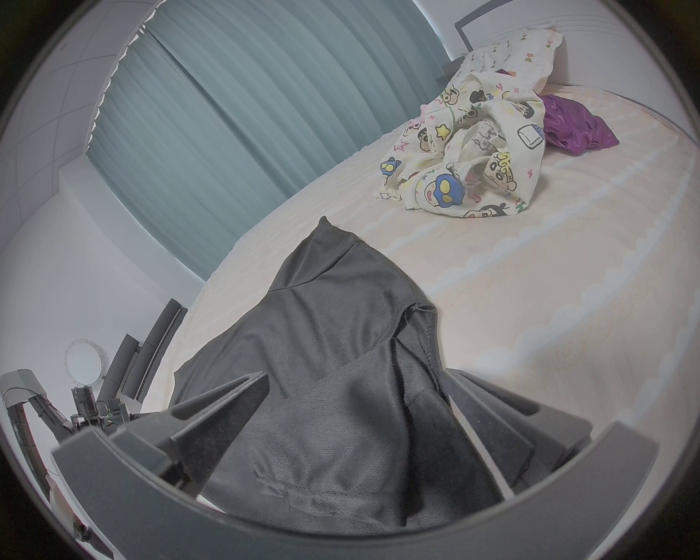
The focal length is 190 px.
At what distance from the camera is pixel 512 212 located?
0.489 ft

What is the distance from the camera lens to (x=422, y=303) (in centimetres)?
13.8

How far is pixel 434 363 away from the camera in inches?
4.39

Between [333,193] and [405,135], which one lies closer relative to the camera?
[405,135]

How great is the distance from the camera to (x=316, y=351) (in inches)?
6.87

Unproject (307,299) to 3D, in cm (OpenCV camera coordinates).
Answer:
(-5.4, 2.5, 23.8)

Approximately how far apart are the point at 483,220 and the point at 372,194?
0.241m

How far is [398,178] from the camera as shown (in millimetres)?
266

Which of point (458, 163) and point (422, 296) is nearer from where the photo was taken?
point (422, 296)

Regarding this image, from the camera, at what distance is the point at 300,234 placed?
44.2 cm

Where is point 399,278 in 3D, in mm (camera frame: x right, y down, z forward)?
(46, -1, 170)

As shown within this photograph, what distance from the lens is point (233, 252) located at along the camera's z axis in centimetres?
108.5

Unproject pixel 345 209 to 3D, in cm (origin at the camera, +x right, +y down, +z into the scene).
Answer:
(-1.0, -14.8, 38.6)

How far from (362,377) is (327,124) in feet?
5.161

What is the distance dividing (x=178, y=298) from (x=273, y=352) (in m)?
2.516

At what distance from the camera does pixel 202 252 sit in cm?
186.3

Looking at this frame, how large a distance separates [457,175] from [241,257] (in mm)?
840

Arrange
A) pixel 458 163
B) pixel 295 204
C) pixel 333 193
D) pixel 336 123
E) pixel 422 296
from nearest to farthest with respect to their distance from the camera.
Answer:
pixel 422 296 → pixel 458 163 → pixel 333 193 → pixel 295 204 → pixel 336 123

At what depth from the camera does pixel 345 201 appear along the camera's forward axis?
1.381 feet

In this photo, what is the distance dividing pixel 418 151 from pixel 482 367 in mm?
291

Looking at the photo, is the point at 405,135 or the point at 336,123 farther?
the point at 336,123

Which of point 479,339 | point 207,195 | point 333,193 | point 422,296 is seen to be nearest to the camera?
point 479,339

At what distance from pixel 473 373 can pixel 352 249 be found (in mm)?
188
